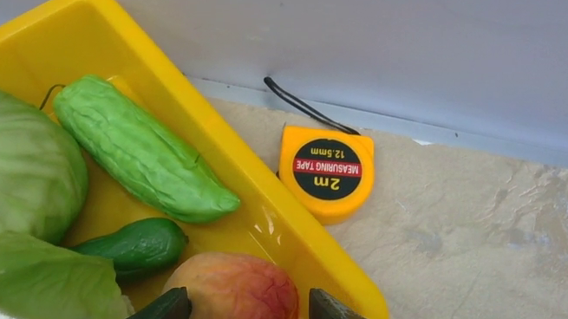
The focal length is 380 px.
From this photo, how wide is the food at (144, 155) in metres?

0.038 meters.

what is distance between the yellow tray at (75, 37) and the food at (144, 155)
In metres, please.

0.091 meters.

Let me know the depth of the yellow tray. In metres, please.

0.221 meters.

